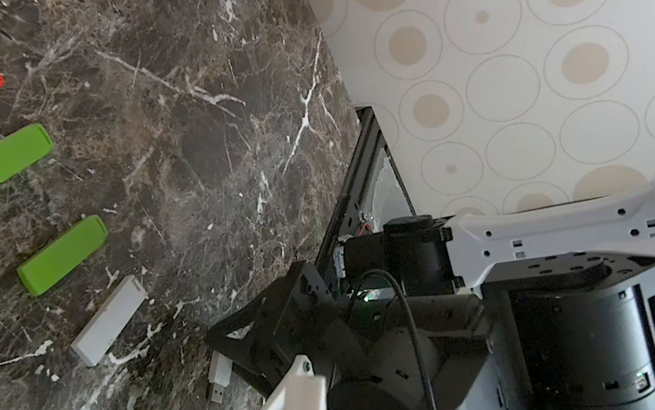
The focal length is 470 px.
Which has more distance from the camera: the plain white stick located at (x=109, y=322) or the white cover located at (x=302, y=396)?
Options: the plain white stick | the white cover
the plain white stick
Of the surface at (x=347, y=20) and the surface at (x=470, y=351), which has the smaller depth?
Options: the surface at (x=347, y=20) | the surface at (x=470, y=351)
the surface at (x=470, y=351)
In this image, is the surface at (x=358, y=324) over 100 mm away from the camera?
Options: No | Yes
Yes
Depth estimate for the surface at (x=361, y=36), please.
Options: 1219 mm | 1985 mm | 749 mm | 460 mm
749 mm
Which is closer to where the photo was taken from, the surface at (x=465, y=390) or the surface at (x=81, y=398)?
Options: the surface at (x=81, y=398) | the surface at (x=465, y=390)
the surface at (x=465, y=390)
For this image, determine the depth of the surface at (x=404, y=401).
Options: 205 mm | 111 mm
205 mm
